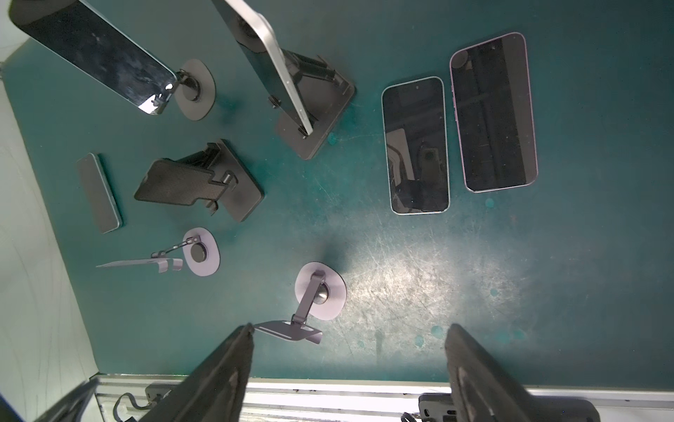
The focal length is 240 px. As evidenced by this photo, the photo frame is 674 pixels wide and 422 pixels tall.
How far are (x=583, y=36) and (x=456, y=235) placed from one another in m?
0.222

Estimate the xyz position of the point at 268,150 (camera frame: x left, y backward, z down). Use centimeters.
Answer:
(12.1, -35.5, -7.5)

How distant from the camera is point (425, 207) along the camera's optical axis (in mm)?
295

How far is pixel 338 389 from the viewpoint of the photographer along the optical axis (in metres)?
0.376

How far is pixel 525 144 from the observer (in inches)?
9.86

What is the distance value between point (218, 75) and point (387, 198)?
31.6cm

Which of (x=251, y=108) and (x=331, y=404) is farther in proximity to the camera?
(x=331, y=404)

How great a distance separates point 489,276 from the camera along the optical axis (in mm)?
285

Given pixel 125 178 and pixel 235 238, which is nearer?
pixel 235 238

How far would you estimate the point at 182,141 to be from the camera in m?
0.406

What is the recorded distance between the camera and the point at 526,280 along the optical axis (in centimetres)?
27.4

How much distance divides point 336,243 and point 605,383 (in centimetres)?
34.3

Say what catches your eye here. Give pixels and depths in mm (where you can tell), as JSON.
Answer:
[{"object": "grey round-base stand", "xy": [193, 91], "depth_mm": 376}, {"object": "phone", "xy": [269, 62]}]

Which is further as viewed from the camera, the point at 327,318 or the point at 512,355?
the point at 327,318

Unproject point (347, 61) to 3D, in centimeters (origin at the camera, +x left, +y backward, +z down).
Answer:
(0.2, -30.2, -17.0)

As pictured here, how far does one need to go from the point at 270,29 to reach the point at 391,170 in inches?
7.70

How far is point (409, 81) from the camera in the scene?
0.915ft

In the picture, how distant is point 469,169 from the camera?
0.273m
